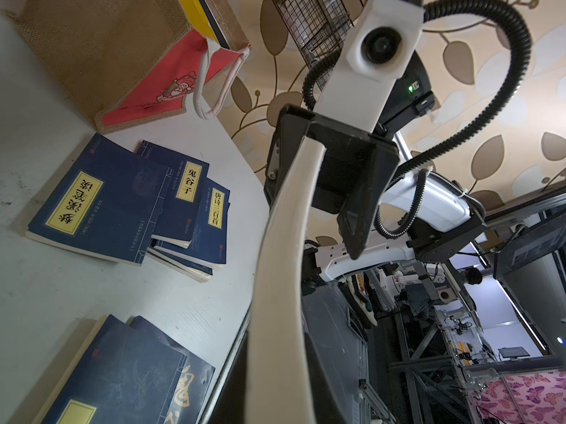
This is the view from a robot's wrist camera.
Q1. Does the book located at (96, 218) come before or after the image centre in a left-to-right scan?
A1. Before.

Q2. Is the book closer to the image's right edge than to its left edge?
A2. No.

